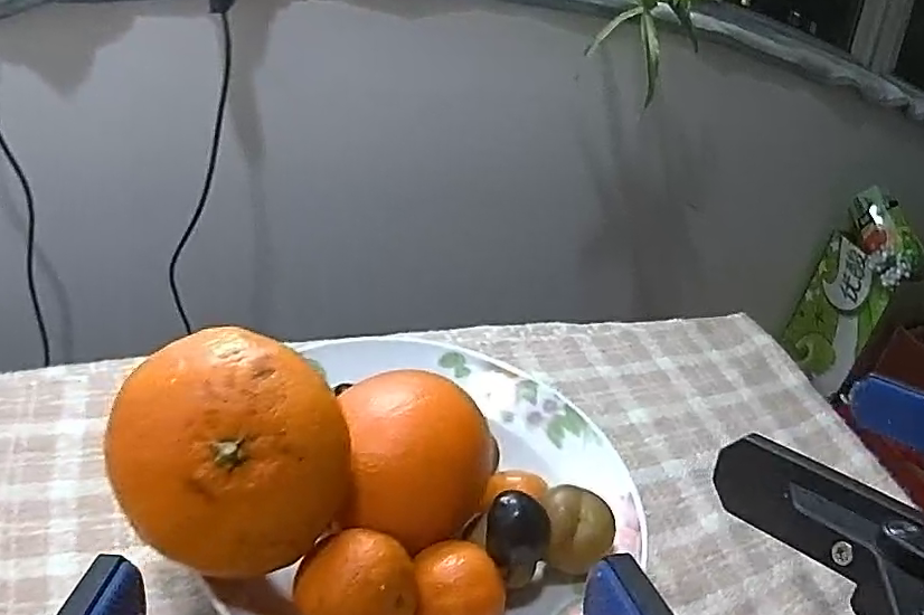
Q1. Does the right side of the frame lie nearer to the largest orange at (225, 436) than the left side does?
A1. no

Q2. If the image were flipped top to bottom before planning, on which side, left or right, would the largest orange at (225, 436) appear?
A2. left

